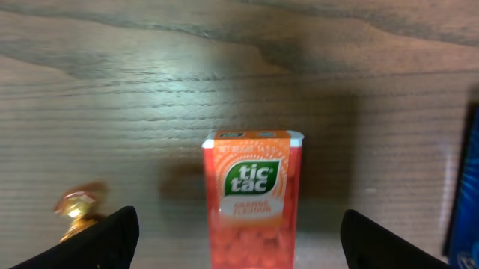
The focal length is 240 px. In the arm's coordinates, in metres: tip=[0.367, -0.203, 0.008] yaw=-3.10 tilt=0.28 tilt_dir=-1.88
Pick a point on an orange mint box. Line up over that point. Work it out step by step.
Orange mint box: pixel (251, 157)
Going straight down, the gripper lands at: (234, 223)
Error right in the picture ≈ 0.006 m
Error up in the picture ≈ 0.027 m
Picture right, in the arm's axes = (cos(yaw), sin(yaw)) = (cos(-3.10), sin(-3.10)) = (-0.999, -0.042)
Picture up, in the arm's axes = (-sin(yaw), cos(yaw)) = (0.042, -0.999)
Move = error right × picture right + error up × picture up = 0.006 × (-0.999, -0.042) + 0.027 × (0.042, -0.999) = (-0.005, -0.027) m
Goal = tip + move = (0.367, -0.203) + (-0.005, -0.027) = (0.362, -0.230) m
Distance to move = √((-0.005)² + (-0.027)²) = 0.027 m
Lined up to begin with (within 0.02 m)? 0.027 ≥ 0.02, so no
